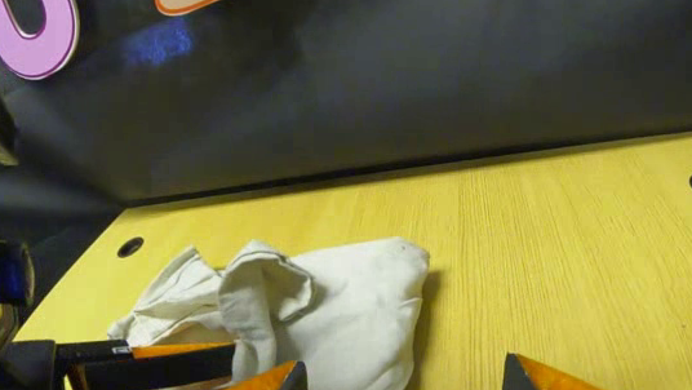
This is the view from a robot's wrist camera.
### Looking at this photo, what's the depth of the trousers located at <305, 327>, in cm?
30.6 cm.

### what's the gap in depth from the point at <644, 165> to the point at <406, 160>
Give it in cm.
15.4 cm.

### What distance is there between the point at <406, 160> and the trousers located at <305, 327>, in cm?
35.1 cm.

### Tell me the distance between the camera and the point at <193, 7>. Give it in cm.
44.9 cm.

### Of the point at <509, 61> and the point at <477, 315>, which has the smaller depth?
The point at <477, 315>.

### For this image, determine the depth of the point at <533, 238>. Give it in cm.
40.2 cm.

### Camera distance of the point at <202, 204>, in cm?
72.4 cm.

